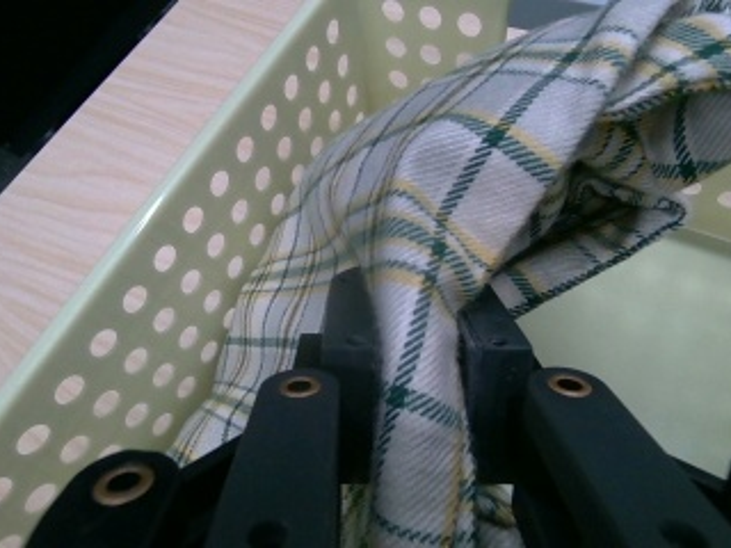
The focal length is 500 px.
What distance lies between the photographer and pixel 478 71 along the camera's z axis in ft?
0.296

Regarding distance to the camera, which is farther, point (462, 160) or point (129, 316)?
point (129, 316)

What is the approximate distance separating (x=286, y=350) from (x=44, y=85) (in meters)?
1.337

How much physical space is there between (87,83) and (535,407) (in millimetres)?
1490

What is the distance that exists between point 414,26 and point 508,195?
0.134 m

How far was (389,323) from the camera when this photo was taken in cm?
7.8

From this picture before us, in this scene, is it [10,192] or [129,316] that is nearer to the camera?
[129,316]

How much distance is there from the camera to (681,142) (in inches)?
3.46

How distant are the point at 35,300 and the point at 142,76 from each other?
0.151 m

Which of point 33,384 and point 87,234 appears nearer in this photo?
point 33,384

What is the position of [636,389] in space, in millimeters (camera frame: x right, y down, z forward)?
(97, 41, 178)

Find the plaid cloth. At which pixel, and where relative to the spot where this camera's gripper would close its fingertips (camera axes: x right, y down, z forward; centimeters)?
[469, 195], offset (1.0, -1.9, -3.3)

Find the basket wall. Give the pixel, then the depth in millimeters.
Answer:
(149, 284), 150 millimeters

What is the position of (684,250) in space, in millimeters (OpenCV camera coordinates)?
(126, -9, 198)

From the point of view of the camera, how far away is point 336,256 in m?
0.133

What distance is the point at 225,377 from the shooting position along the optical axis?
7.15 inches

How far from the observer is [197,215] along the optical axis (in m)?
0.158

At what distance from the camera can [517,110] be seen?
7.9 centimetres

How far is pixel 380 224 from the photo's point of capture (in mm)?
86
